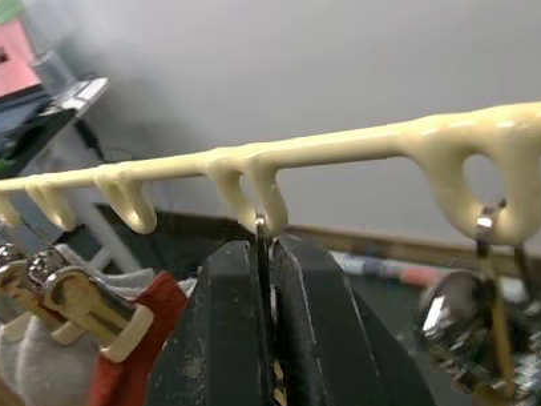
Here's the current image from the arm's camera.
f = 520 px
1. Along the viewing direction, how far away is the metal clip at column 261, row 250?
9.5 centimeters.
2. Of pixel column 331, row 266 and pixel column 152, row 393, which lies nearer to the camera?
Pixel column 152, row 393.
3. Work out how far pixel column 181, row 362 is from the camera's viewpoint.
6.6 centimeters.
4. From the camera's point of view, is pixel column 517, row 112 more than 20 centimeters away? Answer yes or no.
No.
5. Pixel column 310, row 294 — depth?
7.7 centimeters.
6. how far away is pixel column 362, row 342 from the camera in this shot
7.0 centimeters.
7. Report the point-to-point distance between the metal clip at column 261, row 250 and pixel column 384, row 369.
3.4 centimeters.
